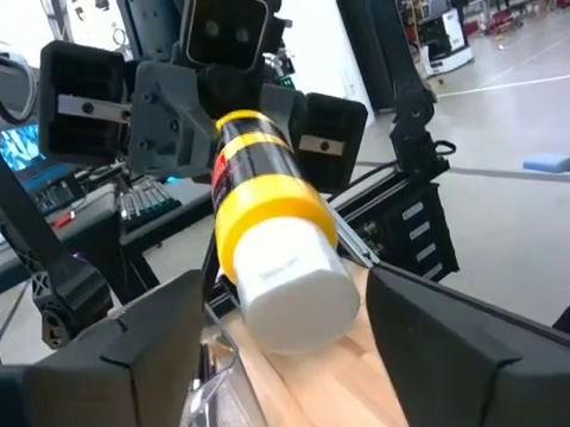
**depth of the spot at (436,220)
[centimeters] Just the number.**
69.4

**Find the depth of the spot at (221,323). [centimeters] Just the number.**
53.0

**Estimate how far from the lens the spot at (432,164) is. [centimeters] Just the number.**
69.2

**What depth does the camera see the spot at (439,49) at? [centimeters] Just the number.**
480.3

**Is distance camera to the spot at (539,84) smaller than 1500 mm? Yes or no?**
No

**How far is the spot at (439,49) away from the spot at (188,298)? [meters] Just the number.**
5.458

